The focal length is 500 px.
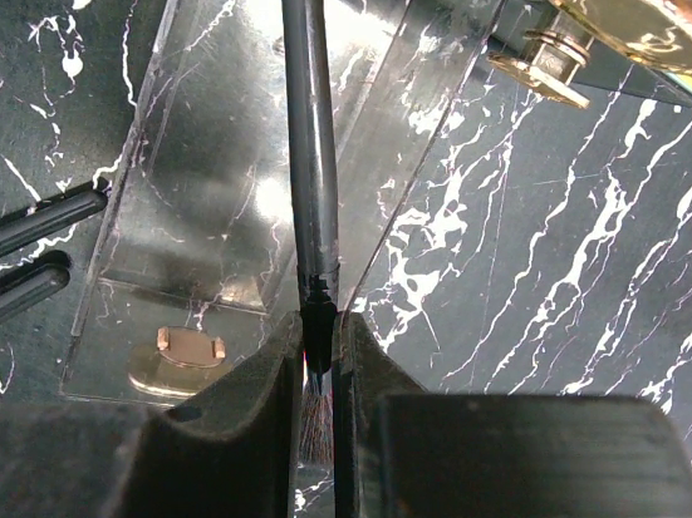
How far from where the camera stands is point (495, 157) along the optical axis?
231mm

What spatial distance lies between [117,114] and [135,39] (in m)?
0.026

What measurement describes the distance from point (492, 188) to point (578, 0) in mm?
148

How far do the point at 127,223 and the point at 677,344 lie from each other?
1.206 ft

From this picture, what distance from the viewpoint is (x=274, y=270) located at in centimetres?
22.1

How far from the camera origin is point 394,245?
235 millimetres

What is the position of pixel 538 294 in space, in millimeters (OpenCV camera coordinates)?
(110, 20, 281)

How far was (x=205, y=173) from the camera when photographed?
0.193 meters

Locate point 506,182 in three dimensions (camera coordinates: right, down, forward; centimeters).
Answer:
(7.8, -3.7, 23.9)

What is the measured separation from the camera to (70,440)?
3.1 cm

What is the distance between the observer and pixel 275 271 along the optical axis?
0.221m

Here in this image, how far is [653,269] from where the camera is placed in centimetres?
30.3

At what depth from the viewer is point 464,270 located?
0.839ft

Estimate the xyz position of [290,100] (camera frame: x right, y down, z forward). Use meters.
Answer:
(-0.013, -0.038, 0.119)

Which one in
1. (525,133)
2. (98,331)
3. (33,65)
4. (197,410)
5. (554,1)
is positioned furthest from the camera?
(525,133)

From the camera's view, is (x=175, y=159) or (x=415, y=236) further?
(x=415, y=236)

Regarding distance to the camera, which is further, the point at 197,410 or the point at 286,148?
the point at 286,148

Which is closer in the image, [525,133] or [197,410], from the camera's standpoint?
[197,410]

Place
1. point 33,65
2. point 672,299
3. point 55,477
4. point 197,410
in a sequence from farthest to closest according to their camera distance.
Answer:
point 672,299, point 33,65, point 197,410, point 55,477

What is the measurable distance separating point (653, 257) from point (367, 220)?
0.194m

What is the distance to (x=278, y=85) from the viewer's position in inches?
7.34

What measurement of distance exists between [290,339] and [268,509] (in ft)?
0.157

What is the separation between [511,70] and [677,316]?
0.256 meters
